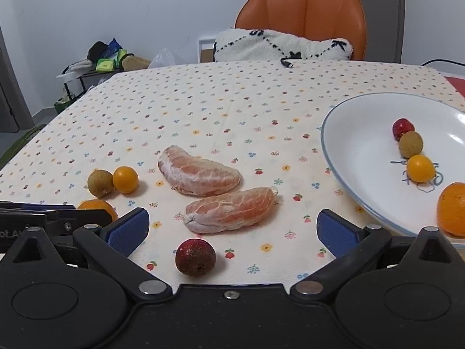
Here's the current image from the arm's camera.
**If the left and right halves of the photo were swapped, would the larger orange at (x=94, y=203) end up in the right half?**
yes

**Would denying that the larger orange at (x=94, y=203) is to the left of the peeled pomelo segment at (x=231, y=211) be a mistake?**
yes

**If the picture stays fixed, which way must the frame move to put the white plate at (x=360, y=146) in the centre, right or left?**
right

